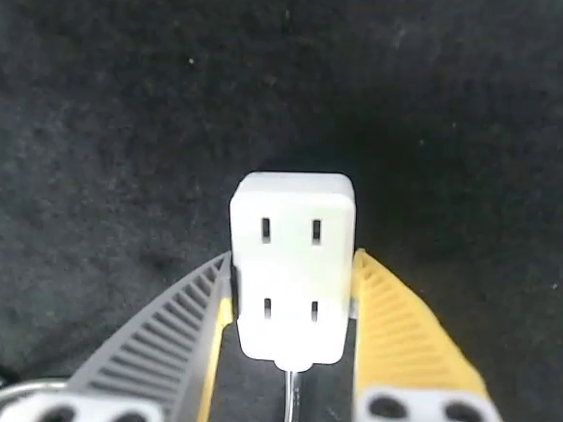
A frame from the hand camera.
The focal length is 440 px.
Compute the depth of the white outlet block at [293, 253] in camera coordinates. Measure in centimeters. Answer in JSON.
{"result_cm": 10.8}
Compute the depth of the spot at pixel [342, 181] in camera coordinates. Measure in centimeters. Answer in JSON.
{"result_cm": 10.8}
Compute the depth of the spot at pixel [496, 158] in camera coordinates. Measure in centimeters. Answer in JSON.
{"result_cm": 11.6}
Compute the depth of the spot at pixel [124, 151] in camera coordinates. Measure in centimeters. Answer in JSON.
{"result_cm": 12.4}
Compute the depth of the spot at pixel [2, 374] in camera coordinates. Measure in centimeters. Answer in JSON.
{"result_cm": 15.6}
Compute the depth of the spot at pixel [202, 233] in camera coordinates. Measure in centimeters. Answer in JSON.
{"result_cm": 13.1}
